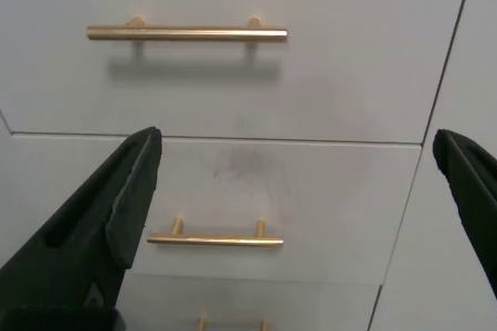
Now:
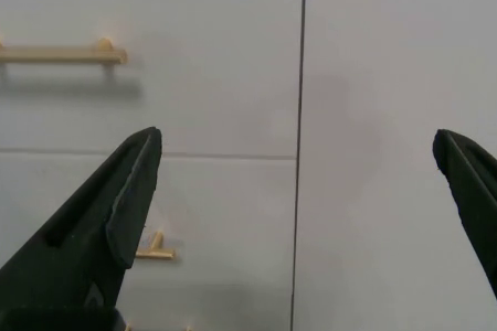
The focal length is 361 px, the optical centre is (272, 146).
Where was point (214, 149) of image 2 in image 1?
[339, 134]
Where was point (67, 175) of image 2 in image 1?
[182, 163]
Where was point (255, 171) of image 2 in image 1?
[375, 157]
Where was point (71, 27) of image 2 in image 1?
[226, 5]
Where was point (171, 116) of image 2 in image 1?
[305, 99]
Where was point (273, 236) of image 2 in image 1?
[377, 225]
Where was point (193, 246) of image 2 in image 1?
[293, 236]
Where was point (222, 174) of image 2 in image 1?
[341, 161]
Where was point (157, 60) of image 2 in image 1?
[305, 40]
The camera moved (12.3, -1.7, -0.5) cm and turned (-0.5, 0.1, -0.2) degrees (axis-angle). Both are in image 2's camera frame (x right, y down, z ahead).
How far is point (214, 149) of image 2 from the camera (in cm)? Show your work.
Match in image 1: (339, 134)
Lens distortion: small
Corrected for the turn = (339, 134) rotated by (0.5, -0.1, 0.2) degrees = (338, 131)
Shift in x = 338 - 214 = 124 px
Pixels from centre = 338 - 272 = 66 px
Depth = (focal length * move right - pixels from centre * move ahead) / shift = (361 * 12.3 - 66 * (-0.5)) / 124 = (4440.3 - (-33)) / 124 = 4473.3 / 124 = 36.1 cm
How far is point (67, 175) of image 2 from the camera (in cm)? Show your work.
Match in image 1: (182, 163)
Lens distortion: small
Corrected for the turn = (182, 163) rotated by (0.5, -0.1, 0.2) degrees = (181, 160)
Shift in x = 181 - 67 = 114 px
Pixels from centre = 181 - 272 = -91 px
Depth = (focal length * move right - pixels from centre * move ahead) / shift = (361 * 12.3 - (-91) * (-0.5)) / 114 = (4440.3 - 45.5) / 114 = 4394.8 / 114 = 38.6 cm
